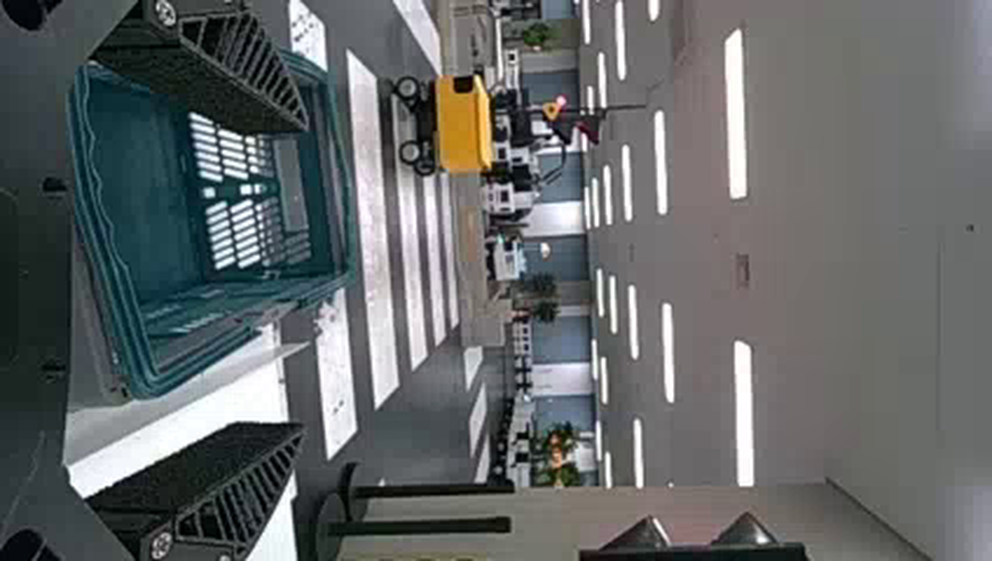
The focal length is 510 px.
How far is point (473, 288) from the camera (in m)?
7.20
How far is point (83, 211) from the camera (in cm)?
21.4
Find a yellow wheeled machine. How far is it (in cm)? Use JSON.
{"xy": [464, 125], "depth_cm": 408.9}
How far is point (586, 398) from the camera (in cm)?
1305.9
